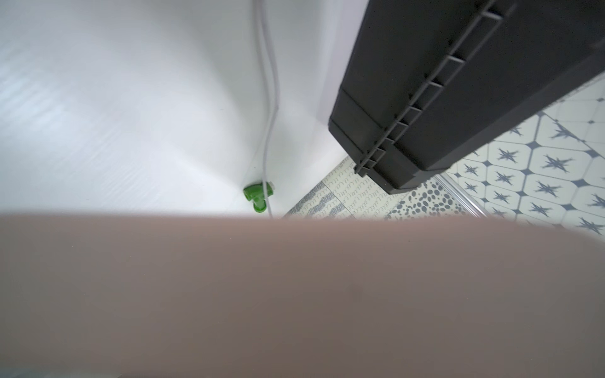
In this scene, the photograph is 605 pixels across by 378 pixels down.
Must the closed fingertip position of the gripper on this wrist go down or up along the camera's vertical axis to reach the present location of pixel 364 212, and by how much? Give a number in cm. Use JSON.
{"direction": "down", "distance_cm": 5.1}

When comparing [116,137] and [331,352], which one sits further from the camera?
[116,137]

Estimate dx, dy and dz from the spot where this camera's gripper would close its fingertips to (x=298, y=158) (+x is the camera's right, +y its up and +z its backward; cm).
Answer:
(-0.1, 9.7, -31.7)

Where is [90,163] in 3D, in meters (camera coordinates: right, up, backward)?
(-0.138, 0.012, -0.139)

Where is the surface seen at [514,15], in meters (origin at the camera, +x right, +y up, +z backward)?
(0.130, 0.095, -0.127)

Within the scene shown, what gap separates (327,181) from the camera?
0.835 meters

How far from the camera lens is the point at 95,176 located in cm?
14.8

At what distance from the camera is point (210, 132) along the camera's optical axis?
194 mm

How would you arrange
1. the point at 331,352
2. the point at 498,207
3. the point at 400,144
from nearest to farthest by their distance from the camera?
the point at 331,352 → the point at 400,144 → the point at 498,207

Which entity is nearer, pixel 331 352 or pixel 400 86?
pixel 331 352

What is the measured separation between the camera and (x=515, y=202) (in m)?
0.615

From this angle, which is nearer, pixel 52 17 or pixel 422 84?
pixel 52 17

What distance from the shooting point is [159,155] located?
17.2 centimetres

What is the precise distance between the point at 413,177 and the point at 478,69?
158mm

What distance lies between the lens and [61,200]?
0.469 ft

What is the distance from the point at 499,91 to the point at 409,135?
0.331 feet

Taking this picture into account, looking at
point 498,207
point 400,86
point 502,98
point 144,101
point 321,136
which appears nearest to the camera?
point 144,101

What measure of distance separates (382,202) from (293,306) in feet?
2.580

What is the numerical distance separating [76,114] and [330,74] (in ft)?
0.785

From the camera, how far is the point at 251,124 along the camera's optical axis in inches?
9.01

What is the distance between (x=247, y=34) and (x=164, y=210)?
0.618 ft

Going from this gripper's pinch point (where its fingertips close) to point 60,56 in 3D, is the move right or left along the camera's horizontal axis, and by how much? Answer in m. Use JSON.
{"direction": "left", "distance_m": 0.107}

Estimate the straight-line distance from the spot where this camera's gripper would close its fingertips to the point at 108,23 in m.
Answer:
0.148

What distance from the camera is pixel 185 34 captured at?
0.400 feet

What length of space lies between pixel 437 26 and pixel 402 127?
0.346 feet

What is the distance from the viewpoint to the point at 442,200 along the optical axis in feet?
2.612

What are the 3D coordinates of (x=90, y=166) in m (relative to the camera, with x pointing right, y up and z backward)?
(-0.139, 0.011, -0.141)
